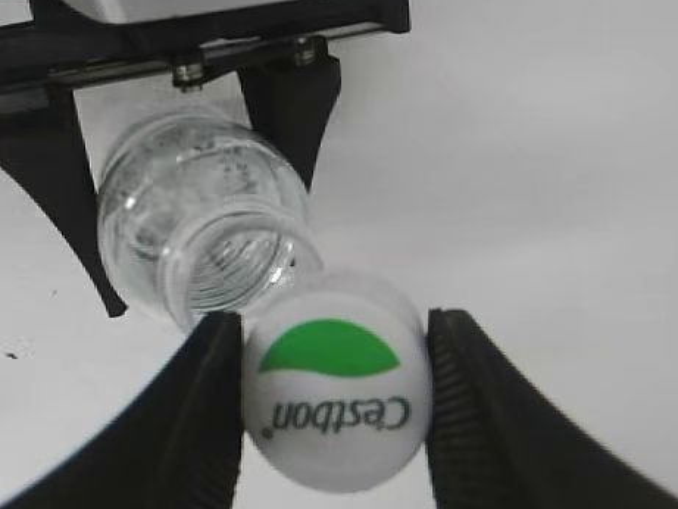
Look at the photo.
Prompt: Find the distance between the surface at <365, 399> and the camera. Measure in centimetres.
Response: 10.4 cm

Prompt: camera to the surface at <65, 222> distance pls
Measure in centimetres.
Response: 20.4 cm

Prompt: Is there a white cap in this image? Write 1 for yes and 0 for no.
Response: 1

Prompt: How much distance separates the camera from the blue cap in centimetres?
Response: can't see any blue cap

